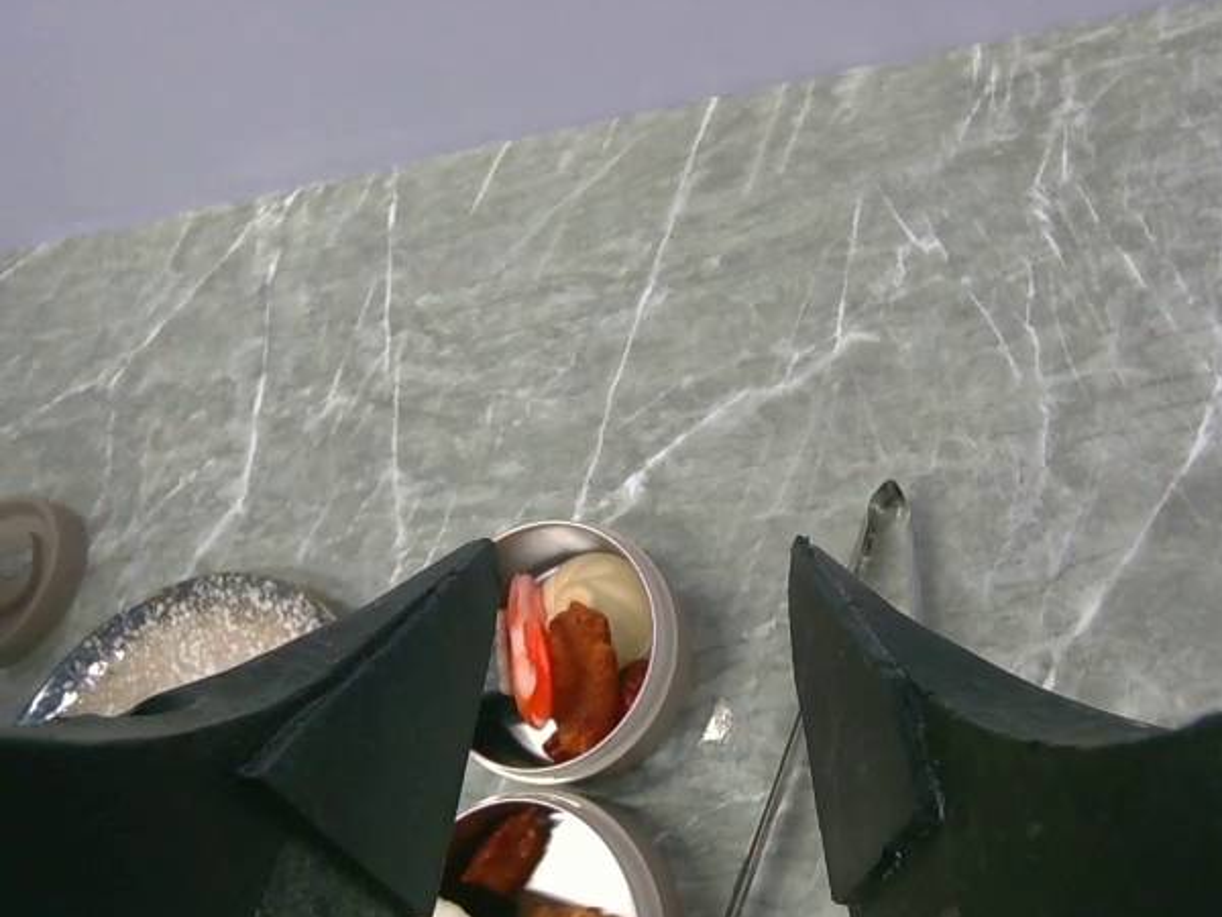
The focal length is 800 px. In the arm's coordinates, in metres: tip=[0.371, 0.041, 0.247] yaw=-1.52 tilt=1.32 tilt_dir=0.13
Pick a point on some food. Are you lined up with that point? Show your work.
Food: at (585, 702)
Spot straight below the gripper: (821, 720)
Gap right in the image ≈ -0.092 m
Gap up in the image ≈ 0.004 m
Image right, in the arm's axes = (cos(yaw), sin(yaw)) = (cos(-1.52), sin(-1.52)) = (0.051, -0.999)
Image up, in the arm's axes = (-sin(yaw), cos(yaw)) = (0.999, 0.051)
Move = gap right × image right + gap up × image up = -0.092 × (0.051, -0.999) + 0.004 × (0.999, 0.051) = (-0.001, 0.092) m
Target = tip + move = (0.371, 0.041) + (-0.001, 0.092) = (0.370, 0.133) m
Distance to move = √((-0.001)² + 0.092²) = 0.092 m
Lined up (within 0.02 m)? 0.092 ≥ 0.02, so no
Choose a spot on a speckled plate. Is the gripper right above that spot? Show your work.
Speckled plate: at (206, 624)
Spot straight below the gripper: (821, 720)
Gap right in the image ≈ -0.345 m
Gap up in the image ≈ 0.060 m
Image right, in the arm's axes = (cos(yaw), sin(yaw)) = (cos(-1.52), sin(-1.52)) = (0.051, -0.999)
Image up, in the arm's axes = (-sin(yaw), cos(yaw)) = (0.999, 0.051)
Move = gap right × image right + gap up × image up = -0.345 × (0.051, -0.999) + 0.060 × (0.999, 0.051) = (0.042, 0.348) m
Target = tip + move = (0.371, 0.041) + (0.042, 0.348) = (0.413, 0.389) m
Distance to move = √(0.042² + 0.348²) = 0.351 m
Lined up (within 0.02 m)? 0.351 ≥ 0.02, so no
